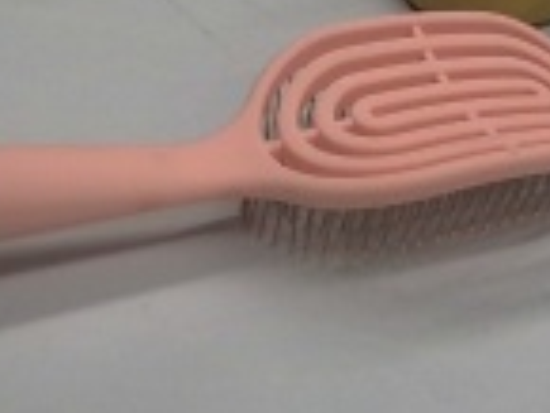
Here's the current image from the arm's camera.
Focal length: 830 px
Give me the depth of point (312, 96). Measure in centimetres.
22.8cm.

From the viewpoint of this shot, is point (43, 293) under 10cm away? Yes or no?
No.

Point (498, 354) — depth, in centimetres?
19.6cm.

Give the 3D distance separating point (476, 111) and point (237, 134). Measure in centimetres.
6.5cm.

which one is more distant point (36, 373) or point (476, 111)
Point (476, 111).

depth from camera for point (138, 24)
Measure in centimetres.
31.9cm.

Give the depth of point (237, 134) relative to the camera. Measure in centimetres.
21.5cm.

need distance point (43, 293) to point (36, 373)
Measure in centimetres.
2.4cm.

